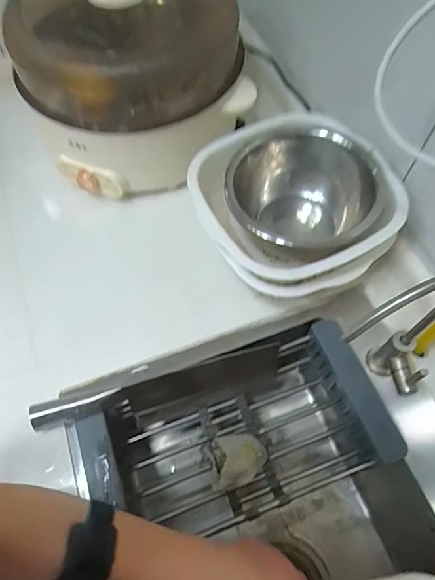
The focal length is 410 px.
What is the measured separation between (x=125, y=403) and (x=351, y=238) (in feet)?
1.157

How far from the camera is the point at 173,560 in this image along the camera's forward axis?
1.121ft

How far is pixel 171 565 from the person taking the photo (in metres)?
0.340

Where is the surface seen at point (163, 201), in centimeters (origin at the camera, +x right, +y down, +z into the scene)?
(-9.1, -15.0, 69.2)

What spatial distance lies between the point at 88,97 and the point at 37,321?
2.081 feet

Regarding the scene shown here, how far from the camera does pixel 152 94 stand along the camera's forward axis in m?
0.570

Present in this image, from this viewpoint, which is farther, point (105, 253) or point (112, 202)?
point (105, 253)

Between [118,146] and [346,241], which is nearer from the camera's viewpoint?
[346,241]

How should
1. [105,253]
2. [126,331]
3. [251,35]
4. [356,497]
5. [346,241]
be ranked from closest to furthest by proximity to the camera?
[346,241] → [356,497] → [251,35] → [105,253] → [126,331]

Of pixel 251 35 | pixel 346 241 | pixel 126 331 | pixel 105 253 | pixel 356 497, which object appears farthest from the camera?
pixel 126 331

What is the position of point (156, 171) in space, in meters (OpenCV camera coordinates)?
(-0.095, -0.185, 0.640)

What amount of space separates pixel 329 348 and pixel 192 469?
25.1 centimetres

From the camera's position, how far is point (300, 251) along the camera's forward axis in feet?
1.821

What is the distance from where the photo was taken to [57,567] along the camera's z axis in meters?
0.308

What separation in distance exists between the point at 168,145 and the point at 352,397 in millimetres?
437

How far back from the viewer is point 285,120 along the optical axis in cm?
59.6

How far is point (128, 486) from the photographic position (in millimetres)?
559

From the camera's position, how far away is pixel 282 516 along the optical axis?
2.116ft

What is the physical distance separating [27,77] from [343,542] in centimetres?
82.8

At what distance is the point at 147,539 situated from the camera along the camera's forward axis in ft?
1.113

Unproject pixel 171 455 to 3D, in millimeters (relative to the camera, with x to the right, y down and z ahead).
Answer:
(-64, 230, 580)

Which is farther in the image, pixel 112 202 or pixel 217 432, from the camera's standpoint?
pixel 112 202

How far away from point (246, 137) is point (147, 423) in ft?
1.382
